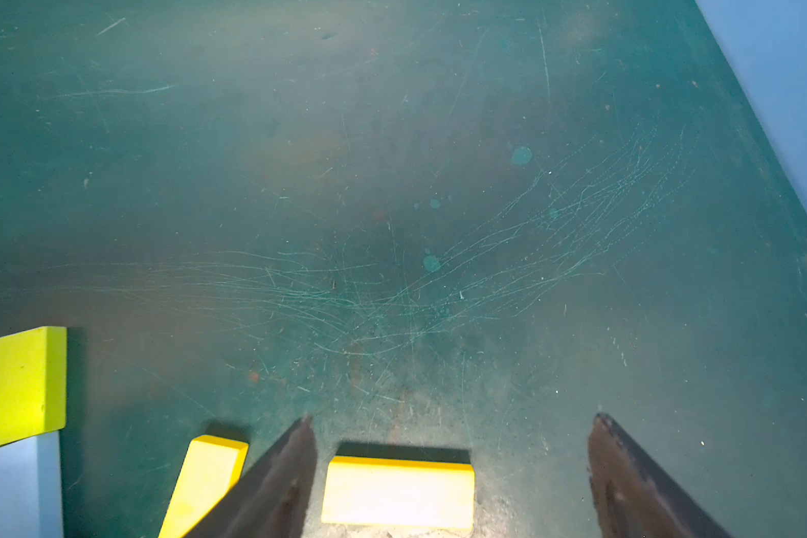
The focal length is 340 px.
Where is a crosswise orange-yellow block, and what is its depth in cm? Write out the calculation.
Position in the image: (397, 494)
Edges: (325, 488), (474, 496)
Size in pixels = √((474 − 325)² + (496 − 488)²) = 149 px
Actual size ≈ 9.3 cm
Distance = focal length × actual size / size in pixels = 340 × 9.3 / 149 = 21.2 cm
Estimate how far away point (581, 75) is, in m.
0.333
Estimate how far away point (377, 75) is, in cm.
31.4
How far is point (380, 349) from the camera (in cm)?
25.1
